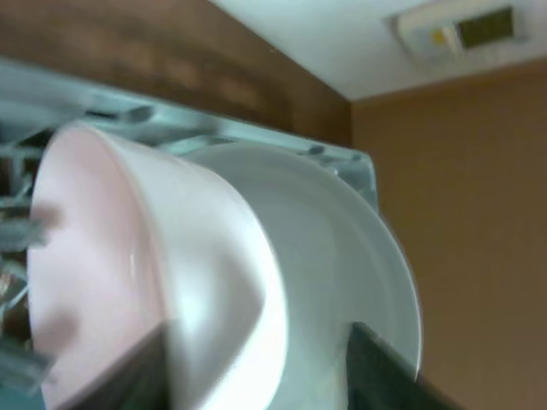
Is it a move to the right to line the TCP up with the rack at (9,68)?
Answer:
No.
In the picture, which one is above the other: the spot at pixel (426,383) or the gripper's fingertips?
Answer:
The gripper's fingertips.
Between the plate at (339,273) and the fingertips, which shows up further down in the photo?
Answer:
The fingertips.
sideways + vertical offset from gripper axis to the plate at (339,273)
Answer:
Right by 4.1 cm, down by 3.7 cm.
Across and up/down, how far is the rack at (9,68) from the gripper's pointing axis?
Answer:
Left by 8.5 cm, up by 6.1 cm.
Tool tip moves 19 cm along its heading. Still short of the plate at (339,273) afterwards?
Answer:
No.
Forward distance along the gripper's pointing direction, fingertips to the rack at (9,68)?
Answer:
6.1 cm.
